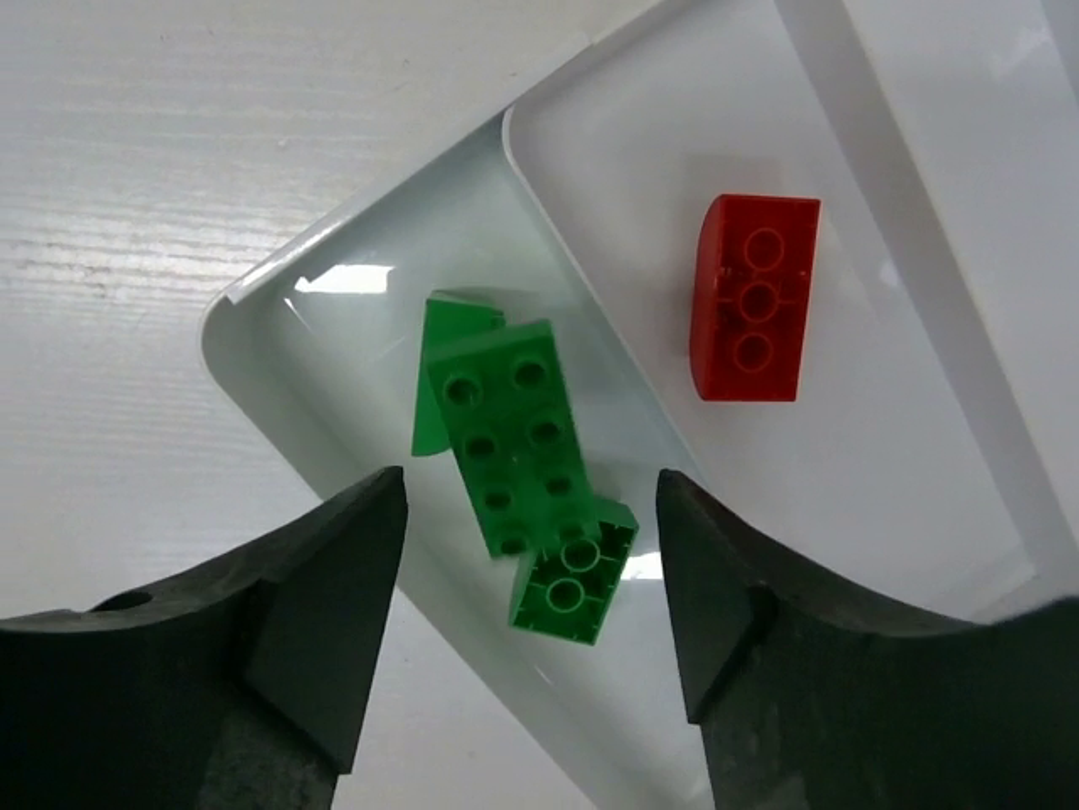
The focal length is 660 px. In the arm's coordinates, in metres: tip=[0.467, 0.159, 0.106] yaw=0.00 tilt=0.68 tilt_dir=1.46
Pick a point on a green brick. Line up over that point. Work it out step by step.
Green brick: at (496, 383)
Going straight down, the gripper lands at: (524, 455)
Offset right in the picture ≈ -0.007 m
Offset up in the picture ≈ 0.019 m
Picture right, in the arm's axes = (cos(yaw), sin(yaw)) = (cos(0.00), sin(0.00)) = (1.000, 0.000)
Picture up, in the arm's axes = (-sin(yaw), cos(yaw)) = (0.000, 1.000)
Move = offset right · picture right + offset up · picture up = -0.007 · (1.000, 0.000) + 0.019 · (0.000, 1.000) = (-0.007, 0.019) m
Goal = tip + move = (0.467, 0.159) + (-0.007, 0.019) = (0.460, 0.178) m
Length of the move = √((-0.007)² + 0.019²) = 0.02025 m
Lined up before moving (within 0.02 m)? 0.02025 ≥ 0.02, so no
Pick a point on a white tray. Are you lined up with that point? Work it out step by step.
White tray: at (912, 485)
Going straight down, the gripper lands at: (524, 455)
Offset right in the picture ≈ 0.152 m
Offset up in the picture ≈ -0.035 m
Picture right, in the arm's axes = (cos(yaw), sin(yaw)) = (cos(0.00), sin(0.00)) = (1.000, 0.000)
Picture up, in the arm's axes = (-sin(yaw), cos(yaw)) = (0.000, 1.000)
Move = offset right · picture right + offset up · picture up = 0.152 · (1.000, 0.000) + (-0.035) · (0.000, 1.000) = (0.152, -0.035) m
Goal = tip + move = (0.467, 0.159) + (0.152, -0.035) = (0.619, 0.124) m
Length of the move = √(0.152² + (-0.035)²) = 0.156 m
Lined up (within 0.02 m)? 0.156 ≥ 0.02, so no
